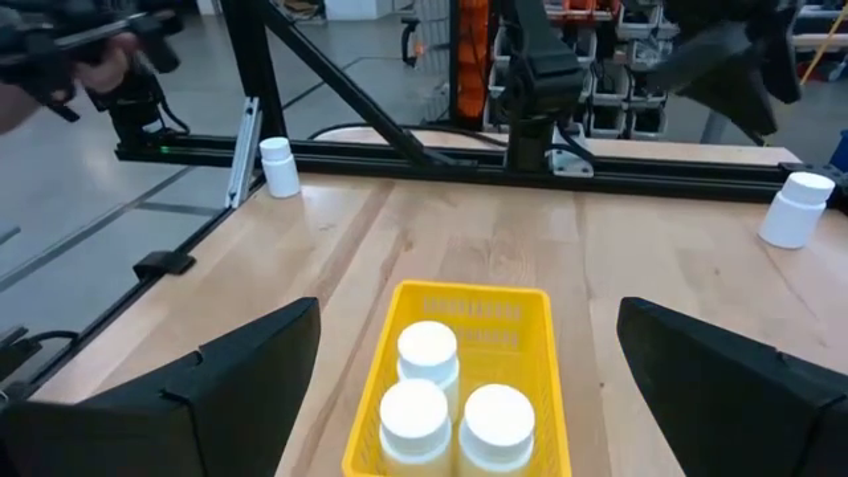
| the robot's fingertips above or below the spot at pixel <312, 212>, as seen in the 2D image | below |
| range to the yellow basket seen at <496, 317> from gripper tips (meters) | 0.224 |
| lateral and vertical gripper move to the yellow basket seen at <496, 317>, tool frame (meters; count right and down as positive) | [+0.043, +0.113] |
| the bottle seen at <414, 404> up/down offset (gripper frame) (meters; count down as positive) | +0.103 |
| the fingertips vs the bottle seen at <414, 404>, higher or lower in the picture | higher |
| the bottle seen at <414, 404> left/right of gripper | left |
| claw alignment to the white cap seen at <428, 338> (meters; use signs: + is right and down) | [-0.009, +0.092] |
